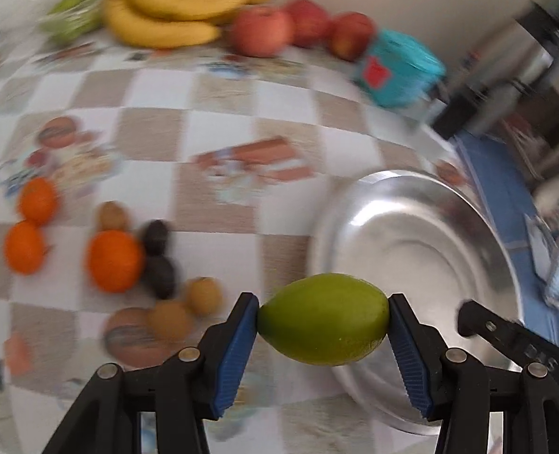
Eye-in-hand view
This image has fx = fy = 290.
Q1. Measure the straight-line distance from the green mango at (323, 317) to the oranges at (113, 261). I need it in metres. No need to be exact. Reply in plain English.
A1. Straight-line distance, the green mango at (323, 317) to the oranges at (113, 261): 0.13m.

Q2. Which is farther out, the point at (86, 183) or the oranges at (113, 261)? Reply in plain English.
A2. Of the pair the point at (86, 183) and the oranges at (113, 261), the one farther out is the point at (86, 183).

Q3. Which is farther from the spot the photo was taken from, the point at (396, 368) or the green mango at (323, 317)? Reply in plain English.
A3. Comparing how far the point at (396, 368) and the green mango at (323, 317) are from the camera, the farther is the point at (396, 368).

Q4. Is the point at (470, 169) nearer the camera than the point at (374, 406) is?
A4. no

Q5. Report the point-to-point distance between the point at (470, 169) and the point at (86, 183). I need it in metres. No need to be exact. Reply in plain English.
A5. The distance of the point at (470, 169) from the point at (86, 183) is about 0.46m.

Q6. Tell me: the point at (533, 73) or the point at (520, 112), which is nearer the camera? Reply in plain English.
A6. Measured from the camera, the closer of the point at (533, 73) and the point at (520, 112) is the point at (533, 73).

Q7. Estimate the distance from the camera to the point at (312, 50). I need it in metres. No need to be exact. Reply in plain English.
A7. The camera sees the point at (312, 50) at a depth of 0.37m.

